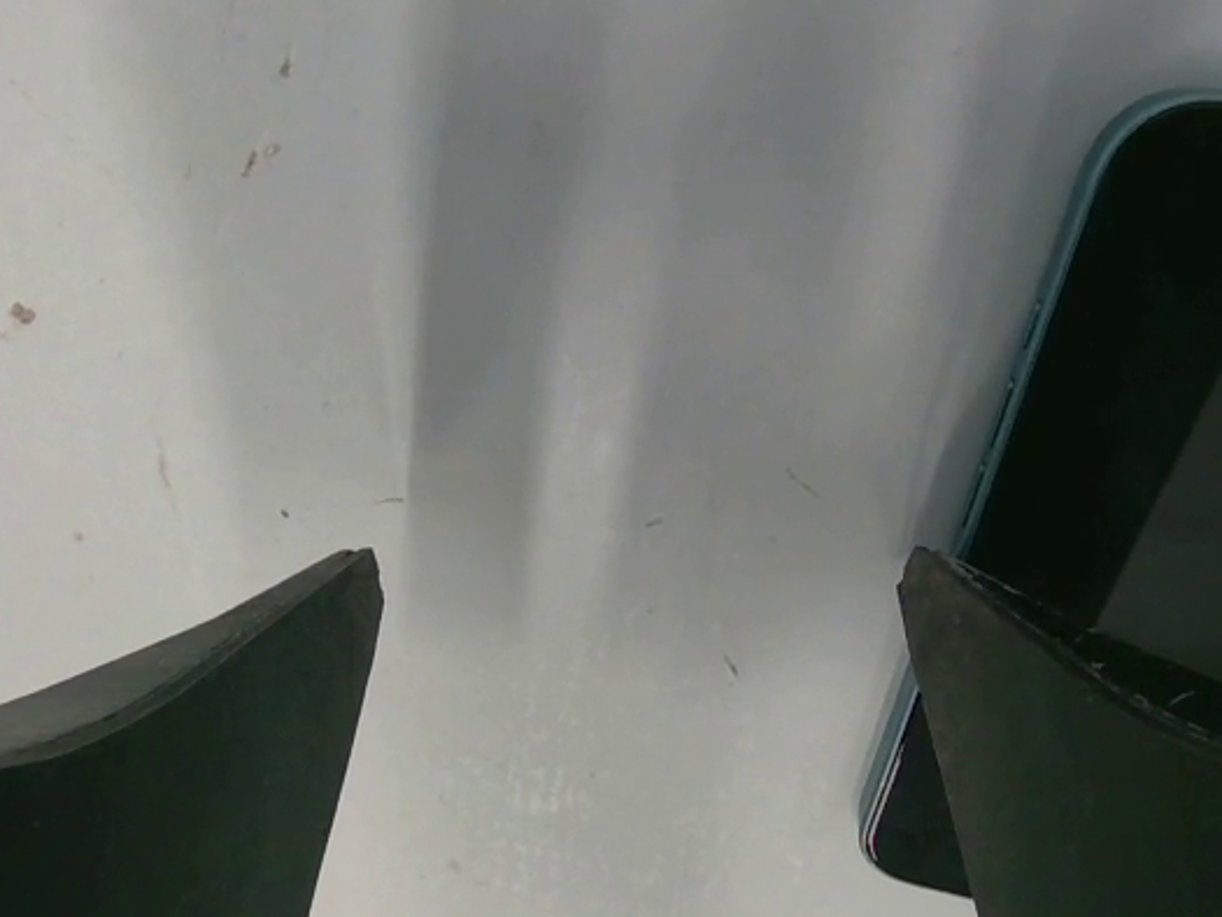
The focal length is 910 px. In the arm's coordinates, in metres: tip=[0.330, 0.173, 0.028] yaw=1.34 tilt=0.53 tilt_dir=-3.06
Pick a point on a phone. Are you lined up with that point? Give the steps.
Phone: pixel (1171, 494)
Spot straight below the gripper: (651, 538)
Gap right in the picture: about 0.080 m
Gap up in the picture: about 0.017 m
Picture right, in the arm's axes = (cos(yaw), sin(yaw)) = (cos(1.34), sin(1.34)) = (0.229, 0.973)
Picture up, in the arm's axes = (-sin(yaw), cos(yaw)) = (-0.973, 0.229)
Move = gap right * picture right + gap up * picture up = 0.080 * (0.229, 0.973) + 0.017 * (-0.973, 0.229) = (0.002, 0.082) m
Goal = tip + move = (0.330, 0.173) + (0.002, 0.082) = (0.332, 0.255) m
Length of the move = sqrt(0.002^2 + 0.082^2) = 0.082 m
Lined up (within 0.02 m)? 0.082 >= 0.02, so no
